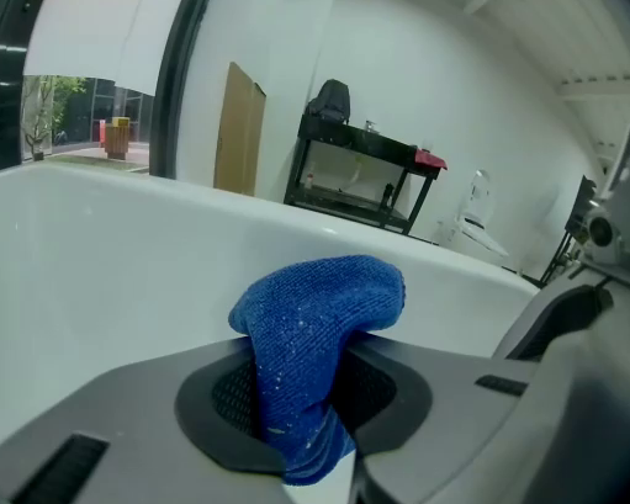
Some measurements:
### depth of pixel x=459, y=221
~1421 millimetres

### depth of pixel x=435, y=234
~1731 millimetres

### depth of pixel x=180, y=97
~633 millimetres

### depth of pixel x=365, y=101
~1226 millimetres

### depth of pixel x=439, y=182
~1504 millimetres

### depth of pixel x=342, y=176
~1460 millimetres

